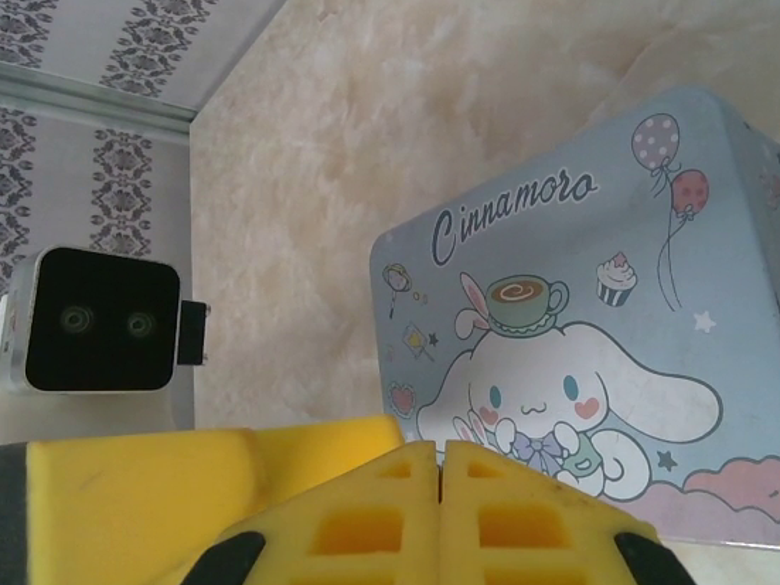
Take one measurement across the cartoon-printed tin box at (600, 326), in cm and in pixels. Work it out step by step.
True size ≈ 12.7 cm
Opposite edges: (546, 153), (667, 539)
Size in the image = sqrt((667 - 546)^2 + (539 - 153)^2) = 405 px
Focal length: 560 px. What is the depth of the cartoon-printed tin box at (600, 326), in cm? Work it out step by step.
Distance from the camera = focal length * true size / size in the image = 560 * 12.7 / 405 = 17.6 cm
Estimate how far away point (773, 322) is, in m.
0.141
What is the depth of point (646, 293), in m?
0.167
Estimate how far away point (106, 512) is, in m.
0.087
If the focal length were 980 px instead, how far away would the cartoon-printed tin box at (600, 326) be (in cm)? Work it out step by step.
Distance from the camera = focal length * true size / size in the image = 980 * 12.7 / 405 = 30.7 cm
